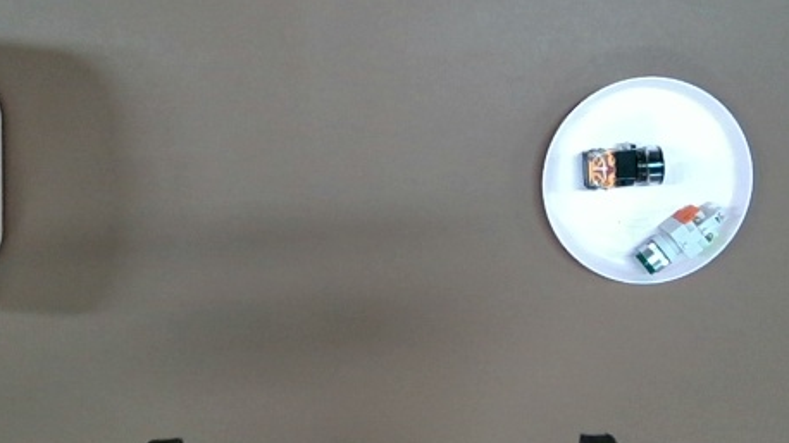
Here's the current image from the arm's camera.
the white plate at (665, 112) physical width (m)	0.184
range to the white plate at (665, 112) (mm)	594
